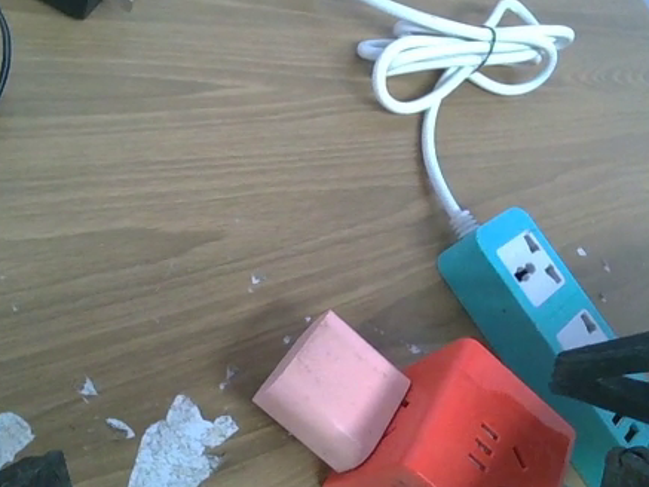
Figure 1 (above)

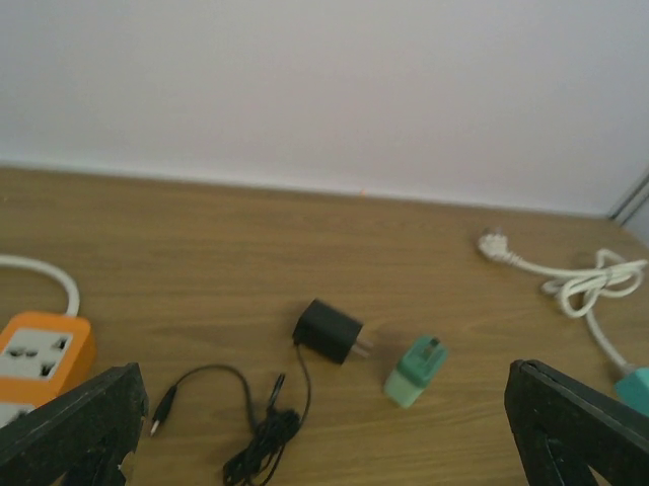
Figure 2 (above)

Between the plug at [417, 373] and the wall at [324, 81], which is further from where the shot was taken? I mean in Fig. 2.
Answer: wall
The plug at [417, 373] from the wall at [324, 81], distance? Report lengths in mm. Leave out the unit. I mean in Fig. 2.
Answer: 333
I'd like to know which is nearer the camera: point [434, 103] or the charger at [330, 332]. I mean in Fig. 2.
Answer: charger at [330, 332]
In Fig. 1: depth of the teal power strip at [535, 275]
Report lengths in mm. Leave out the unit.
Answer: 288
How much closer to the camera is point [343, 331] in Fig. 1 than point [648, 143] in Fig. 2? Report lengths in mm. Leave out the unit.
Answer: 432
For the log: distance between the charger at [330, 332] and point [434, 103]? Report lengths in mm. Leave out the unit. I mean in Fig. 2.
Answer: 342
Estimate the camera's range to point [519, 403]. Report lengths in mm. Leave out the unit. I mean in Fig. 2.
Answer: 89
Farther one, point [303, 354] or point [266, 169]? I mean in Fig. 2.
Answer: point [266, 169]
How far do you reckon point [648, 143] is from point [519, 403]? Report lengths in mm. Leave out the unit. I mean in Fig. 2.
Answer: 769
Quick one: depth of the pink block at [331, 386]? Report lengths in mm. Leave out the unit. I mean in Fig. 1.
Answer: 200
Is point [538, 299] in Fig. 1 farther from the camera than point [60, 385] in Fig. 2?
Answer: yes
